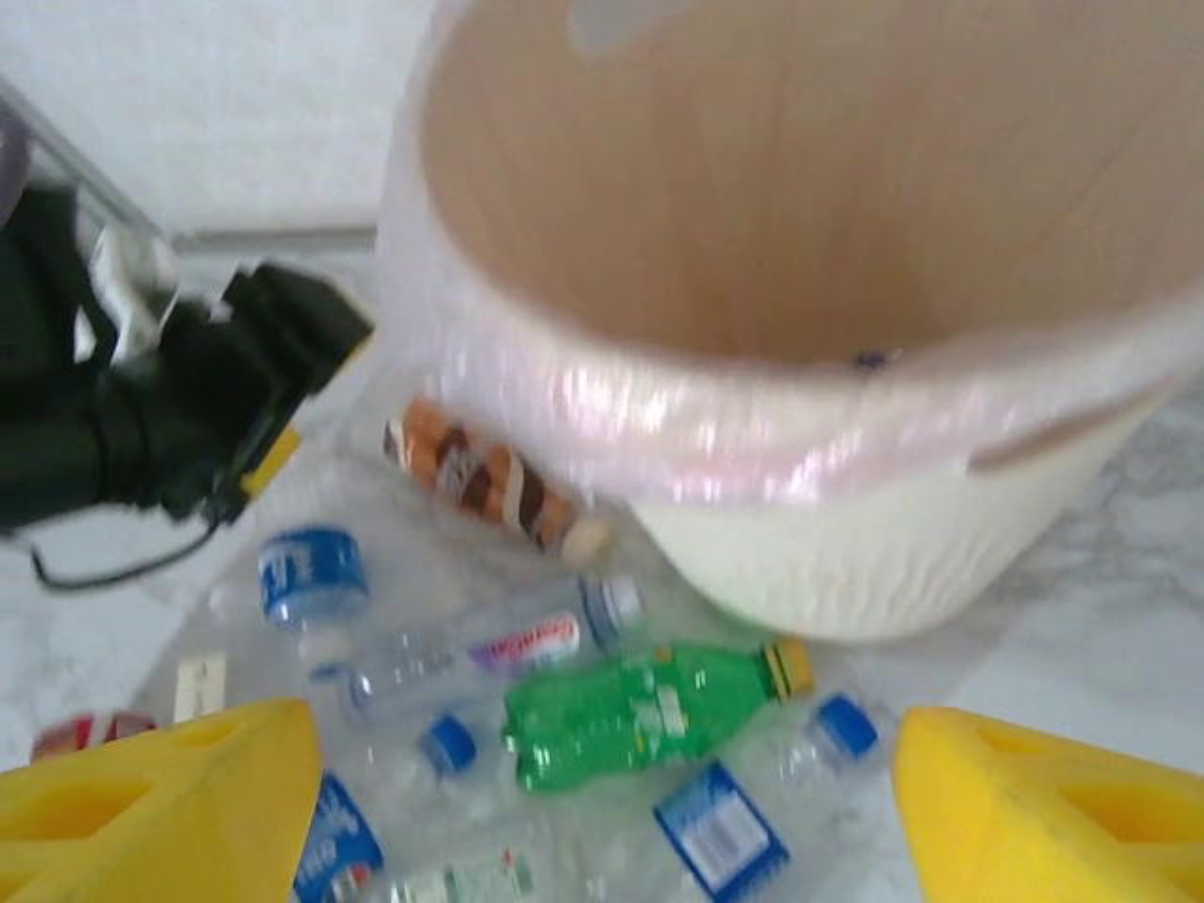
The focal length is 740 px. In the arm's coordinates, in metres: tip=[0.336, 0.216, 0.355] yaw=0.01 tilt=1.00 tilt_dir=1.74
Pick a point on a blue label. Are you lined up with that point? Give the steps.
Blue label: pixel (725, 841)
Spot straight below the gripper: (768, 865)
Gap right in the picture ≈ -0.017 m
Gap up in the picture ≈ 0.009 m
Picture right, in the arm's axes = (cos(yaw), sin(yaw)) = (cos(0.01), sin(0.01)) = (1.000, 0.010)
Picture up, in the arm's axes = (-sin(yaw), cos(yaw)) = (-0.010, 1.000)
Move = gap right · picture right + gap up · picture up = -0.017 · (1.000, 0.010) + 0.009 · (-0.010, 1.000) = (-0.017, 0.009) m
Target = tip + move = (0.336, 0.216) + (-0.017, 0.009) = (0.319, 0.225) m
Length of the move = √((-0.017)² + 0.009²) = 0.019 m
Lined up (within 0.02 m)? 0.019 < 0.02, so yes
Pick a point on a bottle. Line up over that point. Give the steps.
Bottle: pixel (659, 706)
Spot straight below the gripper: (768, 865)
Gap right in the picture ≈ -0.044 m
Gap up in the picture ≈ 0.069 m
Picture right, in the arm's axes = (cos(yaw), sin(yaw)) = (cos(0.01), sin(0.01)) = (1.000, 0.010)
Picture up, in the arm's axes = (-sin(yaw), cos(yaw)) = (-0.010, 1.000)
Move = gap right · picture right + gap up · picture up = -0.044 · (1.000, 0.010) + 0.069 · (-0.010, 1.000) = (-0.045, 0.069) m
Target = tip + move = (0.336, 0.216) + (-0.045, 0.069) = (0.291, 0.285) m
Length of the move = √((-0.045)² + 0.069²) = 0.082 m
Lined up before moving (within 0.02 m)? 0.082 ≥ 0.02, so no
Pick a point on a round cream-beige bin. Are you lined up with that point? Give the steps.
Round cream-beige bin: pixel (649, 245)
Spot straight below the gripper: (768, 865)
Gap right in the picture ≈ -0.022 m
Gap up in the picture ≈ 0.285 m
Picture right, in the arm's axes = (cos(yaw), sin(yaw)) = (cos(0.01), sin(0.01)) = (1.000, 0.010)
Picture up, in the arm's axes = (-sin(yaw), cos(yaw)) = (-0.010, 1.000)
Move = gap right · picture right + gap up · picture up = -0.022 · (1.000, 0.010) + 0.285 · (-0.010, 1.000) = (-0.025, 0.285) m
Target = tip + move = (0.336, 0.216) + (-0.025, 0.285) = (0.311, 0.501) m
Length of the move = √((-0.025)² + 0.285²) = 0.286 m
Lined up (within 0.02 m)? 0.286 ≥ 0.02, so no
